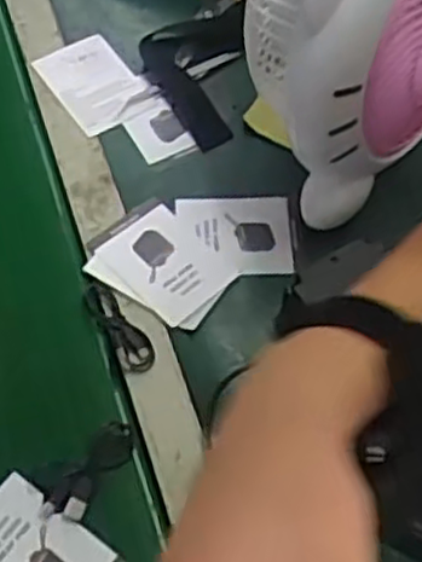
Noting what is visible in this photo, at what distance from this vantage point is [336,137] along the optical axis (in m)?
0.569

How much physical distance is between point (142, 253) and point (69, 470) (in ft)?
0.569

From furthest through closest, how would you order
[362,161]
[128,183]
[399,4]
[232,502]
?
[128,183] → [362,161] → [399,4] → [232,502]

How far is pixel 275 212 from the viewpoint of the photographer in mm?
685

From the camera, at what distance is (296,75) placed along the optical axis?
1.748 feet

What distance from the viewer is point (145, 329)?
0.624 m

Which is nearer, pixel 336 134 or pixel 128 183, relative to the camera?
pixel 336 134

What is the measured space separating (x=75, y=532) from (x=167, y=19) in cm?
45.8

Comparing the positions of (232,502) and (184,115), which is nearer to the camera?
(232,502)

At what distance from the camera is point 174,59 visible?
74.8cm

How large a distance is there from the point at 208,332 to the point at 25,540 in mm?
190

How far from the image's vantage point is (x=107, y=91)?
0.732 m

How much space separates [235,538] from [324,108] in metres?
0.310

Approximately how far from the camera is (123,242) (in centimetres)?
65.7

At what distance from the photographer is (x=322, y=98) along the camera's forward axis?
0.536 metres

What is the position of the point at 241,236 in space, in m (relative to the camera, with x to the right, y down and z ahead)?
(0.024, -0.035, 0.669)

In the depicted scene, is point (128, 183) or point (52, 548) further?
point (128, 183)

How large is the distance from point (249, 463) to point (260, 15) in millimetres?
365

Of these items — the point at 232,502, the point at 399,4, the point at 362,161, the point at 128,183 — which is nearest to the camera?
the point at 232,502

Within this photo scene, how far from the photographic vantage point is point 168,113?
725 mm

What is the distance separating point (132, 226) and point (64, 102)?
141mm

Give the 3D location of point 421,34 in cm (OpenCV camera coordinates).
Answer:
(14.0, -16.4, 56.3)

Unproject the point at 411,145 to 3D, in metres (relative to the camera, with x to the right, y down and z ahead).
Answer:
(0.157, -0.106, 0.669)
